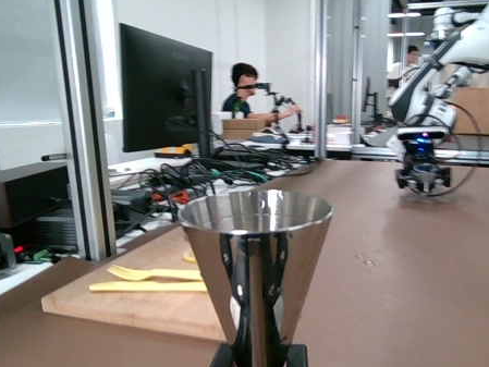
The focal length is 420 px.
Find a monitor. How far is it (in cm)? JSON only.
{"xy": [164, 71], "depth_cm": 123.1}
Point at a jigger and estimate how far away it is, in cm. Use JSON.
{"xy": [256, 240], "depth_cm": 11.1}
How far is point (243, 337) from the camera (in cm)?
12.7
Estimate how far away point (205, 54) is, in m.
1.477
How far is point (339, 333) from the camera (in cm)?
43.8
